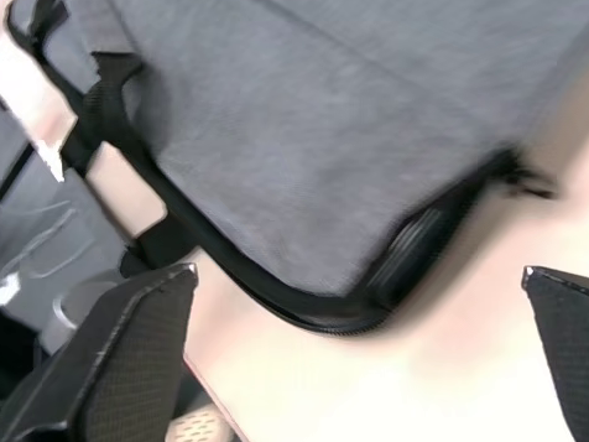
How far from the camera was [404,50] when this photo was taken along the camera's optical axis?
17.6cm

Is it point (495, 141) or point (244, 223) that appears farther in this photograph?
point (244, 223)

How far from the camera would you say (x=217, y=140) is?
217 millimetres

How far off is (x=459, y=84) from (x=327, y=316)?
0.09 meters

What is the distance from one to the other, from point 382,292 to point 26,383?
11.4cm

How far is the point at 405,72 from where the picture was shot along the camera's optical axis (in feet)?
0.57

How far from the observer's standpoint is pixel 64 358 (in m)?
0.07

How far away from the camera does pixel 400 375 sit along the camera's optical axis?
0.15 m

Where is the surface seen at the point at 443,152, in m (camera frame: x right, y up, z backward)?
(0.048, 0.022, -0.154)

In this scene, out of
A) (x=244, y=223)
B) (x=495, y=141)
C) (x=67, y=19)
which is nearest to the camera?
(x=495, y=141)

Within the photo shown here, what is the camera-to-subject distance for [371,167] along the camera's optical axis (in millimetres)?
168

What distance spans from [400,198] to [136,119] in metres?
0.15

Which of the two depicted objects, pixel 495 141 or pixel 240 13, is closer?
pixel 495 141

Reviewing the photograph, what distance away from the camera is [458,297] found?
14.9 cm

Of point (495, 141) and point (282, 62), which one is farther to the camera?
point (282, 62)

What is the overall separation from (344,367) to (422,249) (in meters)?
0.05

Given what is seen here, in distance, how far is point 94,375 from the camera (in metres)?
0.06

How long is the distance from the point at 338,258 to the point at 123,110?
13.4 centimetres

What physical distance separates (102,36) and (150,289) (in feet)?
0.69

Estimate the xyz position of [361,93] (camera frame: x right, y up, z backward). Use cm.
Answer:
(2.5, 4.7, -18.0)

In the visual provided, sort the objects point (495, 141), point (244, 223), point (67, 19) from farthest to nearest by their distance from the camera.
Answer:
point (67, 19), point (244, 223), point (495, 141)

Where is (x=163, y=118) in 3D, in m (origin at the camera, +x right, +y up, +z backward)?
(-0.063, 0.049, -0.239)

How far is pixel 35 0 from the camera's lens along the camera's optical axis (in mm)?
315
